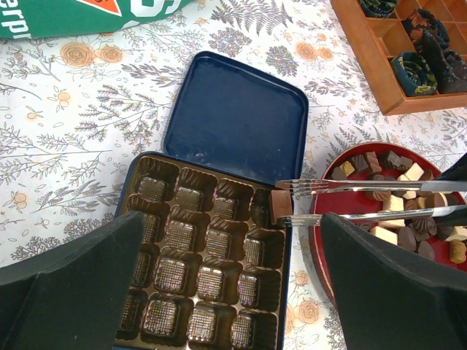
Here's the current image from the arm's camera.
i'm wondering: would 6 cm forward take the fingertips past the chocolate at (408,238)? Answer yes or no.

no

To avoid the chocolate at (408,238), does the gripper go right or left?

left

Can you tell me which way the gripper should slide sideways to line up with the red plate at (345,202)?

right

